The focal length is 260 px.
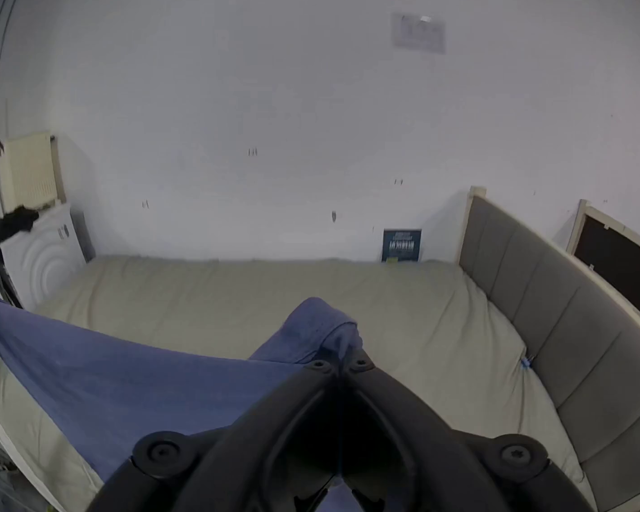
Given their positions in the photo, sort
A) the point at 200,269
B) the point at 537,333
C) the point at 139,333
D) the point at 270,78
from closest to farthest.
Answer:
the point at 537,333
the point at 139,333
the point at 270,78
the point at 200,269

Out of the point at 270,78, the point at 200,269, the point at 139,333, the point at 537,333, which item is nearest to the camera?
the point at 537,333

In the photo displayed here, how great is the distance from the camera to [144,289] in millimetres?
922

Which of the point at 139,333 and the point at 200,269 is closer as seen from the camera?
the point at 139,333

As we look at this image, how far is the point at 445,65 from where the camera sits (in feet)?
2.461

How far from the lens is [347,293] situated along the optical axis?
0.890 metres

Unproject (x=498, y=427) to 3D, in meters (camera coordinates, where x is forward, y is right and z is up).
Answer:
(0.384, 0.376, -0.385)

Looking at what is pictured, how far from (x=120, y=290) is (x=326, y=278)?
913mm

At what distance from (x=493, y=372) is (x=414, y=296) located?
0.380 m

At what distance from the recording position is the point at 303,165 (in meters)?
1.015

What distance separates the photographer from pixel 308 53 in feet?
2.581

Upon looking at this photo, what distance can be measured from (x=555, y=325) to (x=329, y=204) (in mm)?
934

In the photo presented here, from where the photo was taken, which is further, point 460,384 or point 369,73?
point 369,73

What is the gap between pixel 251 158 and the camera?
101.5 cm

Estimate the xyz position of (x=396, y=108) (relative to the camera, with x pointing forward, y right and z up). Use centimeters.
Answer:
(86.8, 29.1, 58.0)

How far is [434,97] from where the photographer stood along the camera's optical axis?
0.824 m

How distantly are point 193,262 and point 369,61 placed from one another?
1.170 meters

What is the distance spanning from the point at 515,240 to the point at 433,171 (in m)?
0.487

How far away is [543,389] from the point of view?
409mm

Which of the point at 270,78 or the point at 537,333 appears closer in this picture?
the point at 537,333

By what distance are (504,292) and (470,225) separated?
36.6 centimetres

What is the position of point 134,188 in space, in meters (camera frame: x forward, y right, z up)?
(1.114, -0.996, 0.342)

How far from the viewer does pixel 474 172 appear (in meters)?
0.954
